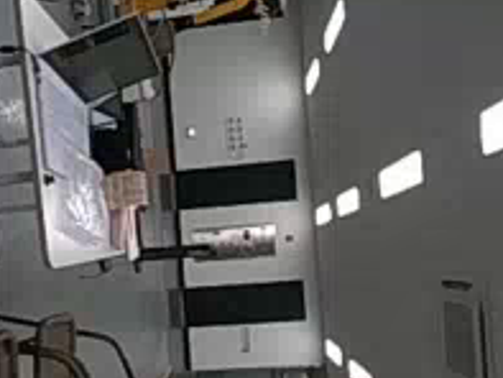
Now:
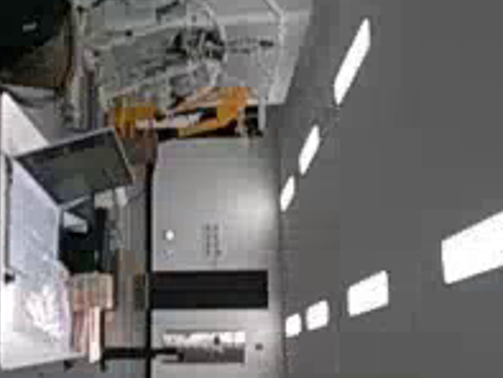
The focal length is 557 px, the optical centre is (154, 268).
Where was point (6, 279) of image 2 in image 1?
[46, 181]
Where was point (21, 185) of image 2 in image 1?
[49, 84]
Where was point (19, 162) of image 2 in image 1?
[44, 60]
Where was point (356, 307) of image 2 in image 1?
[388, 189]
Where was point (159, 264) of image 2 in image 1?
[183, 163]
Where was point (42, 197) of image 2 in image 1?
[69, 96]
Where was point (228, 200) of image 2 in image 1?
[249, 89]
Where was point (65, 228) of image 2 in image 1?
[94, 127]
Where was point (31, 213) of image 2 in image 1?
[62, 113]
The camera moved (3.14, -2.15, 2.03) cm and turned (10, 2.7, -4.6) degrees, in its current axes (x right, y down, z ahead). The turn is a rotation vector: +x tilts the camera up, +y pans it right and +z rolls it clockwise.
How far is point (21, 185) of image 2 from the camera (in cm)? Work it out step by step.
In image 1: (49, 84)
Lens distortion: small
With the camera's turn undone = (49, 84) rotated by (-10, -2.7, 4.6) degrees = (37, 177)
Disparity in x = 37 − 21 = 16 px
Pixels from centre = 37 − 154 = -117 px
Depth = (focal length × move right − pixels from centre × move ahead) ÷ disparity = (557 × 3.14 − (-117) × 2.03) ÷ 16 = (1748.98 − (-237.51)) ÷ 16 = 1986.49 ÷ 16 = 124.2 cm
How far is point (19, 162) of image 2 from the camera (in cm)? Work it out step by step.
In image 1: (44, 60)
Lens distortion: small
With the camera's turn undone = (44, 60) rotated by (-10, -2.7, 4.6) degrees = (35, 155)
Disparity in x = 35 − 19 = 16 px
Pixels from centre = 35 − 154 = -119 px
Depth = (focal length × move right − pixels from centre × move ahead) ÷ disparity = (557 × 3.14 − (-119) × 2.03) ÷ 16 = (1748.98 − (-241.57)) ÷ 16 = 1990.55 ÷ 16 = 124.4 cm
